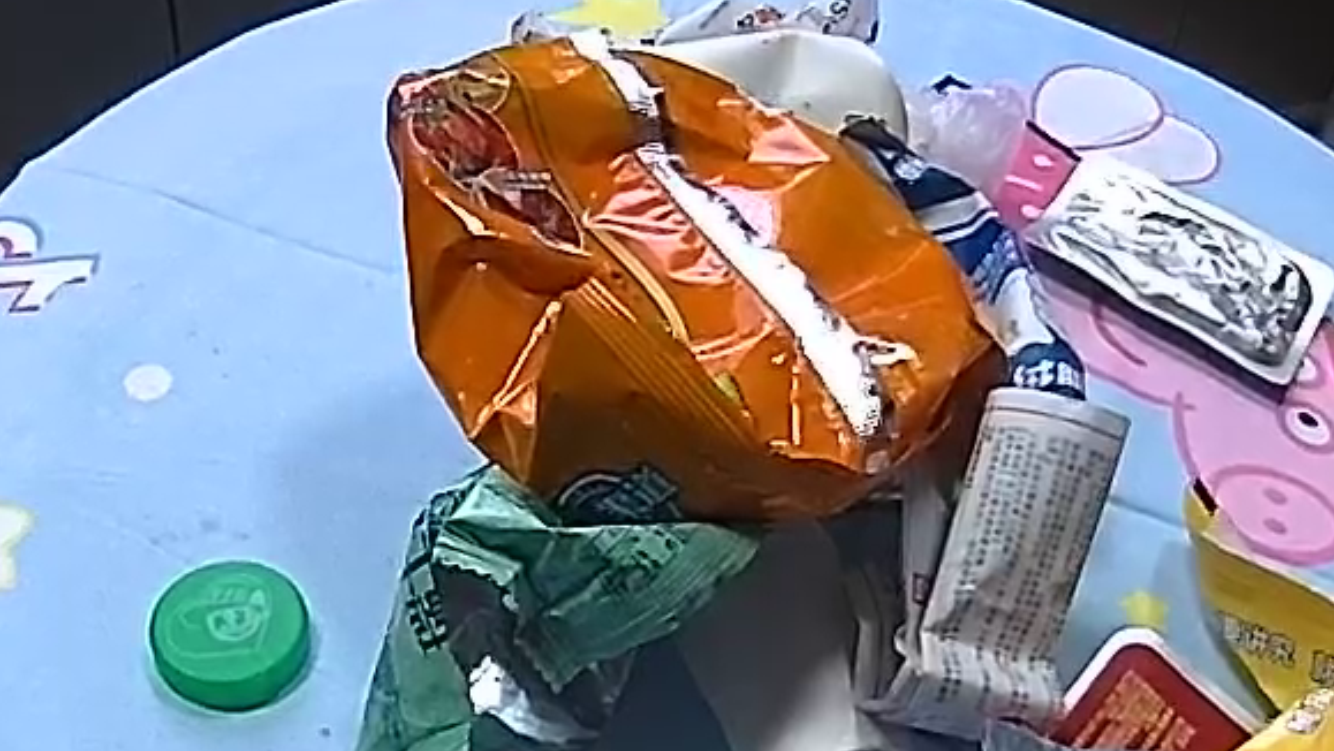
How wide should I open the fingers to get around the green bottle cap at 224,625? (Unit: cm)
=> 3.7 cm wide.
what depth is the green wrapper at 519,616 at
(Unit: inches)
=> Estimated at 10.0 in.
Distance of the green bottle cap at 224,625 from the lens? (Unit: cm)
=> I'd say 31.5 cm.
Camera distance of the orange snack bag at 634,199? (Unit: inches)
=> It's roughly 12.7 in from the lens.
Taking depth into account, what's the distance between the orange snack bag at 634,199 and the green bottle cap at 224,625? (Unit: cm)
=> Somewhere around 13.5 cm.
